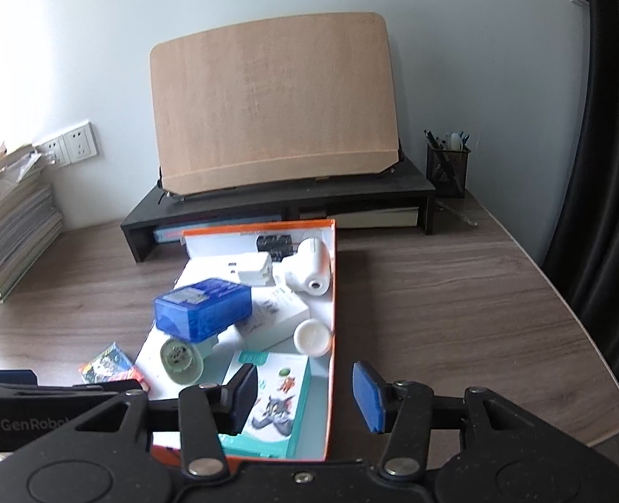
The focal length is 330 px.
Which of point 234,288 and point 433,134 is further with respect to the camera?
point 433,134

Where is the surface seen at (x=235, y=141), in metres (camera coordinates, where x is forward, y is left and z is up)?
(0.504, 0.116, 0.177)

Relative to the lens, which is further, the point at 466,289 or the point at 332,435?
the point at 466,289

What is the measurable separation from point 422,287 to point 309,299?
140 mm

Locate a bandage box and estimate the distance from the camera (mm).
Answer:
(277, 406), 241 mm

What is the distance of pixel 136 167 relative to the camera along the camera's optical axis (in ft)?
2.131

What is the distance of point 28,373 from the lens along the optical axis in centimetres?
14.8

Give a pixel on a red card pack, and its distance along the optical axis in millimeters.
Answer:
(113, 370), 298 millimeters

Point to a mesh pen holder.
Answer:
[448,170]

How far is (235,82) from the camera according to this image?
47.5 cm

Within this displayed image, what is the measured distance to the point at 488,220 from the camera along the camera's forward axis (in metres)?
0.527

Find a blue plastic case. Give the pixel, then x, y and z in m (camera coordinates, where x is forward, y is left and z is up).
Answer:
[203,309], at (0.275, 0.091, -0.049)

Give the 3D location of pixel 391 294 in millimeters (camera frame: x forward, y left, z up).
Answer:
(392, -98, -51)

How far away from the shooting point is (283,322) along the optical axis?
13.08 inches

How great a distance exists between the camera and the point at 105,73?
21.04 inches

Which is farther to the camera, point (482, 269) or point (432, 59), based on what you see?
point (432, 59)

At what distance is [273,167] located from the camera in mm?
503

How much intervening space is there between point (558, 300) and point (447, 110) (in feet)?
1.417

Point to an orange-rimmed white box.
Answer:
(331, 334)

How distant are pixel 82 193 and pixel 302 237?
1.924 feet

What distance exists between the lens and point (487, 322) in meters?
0.335

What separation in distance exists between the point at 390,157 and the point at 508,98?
1.194ft
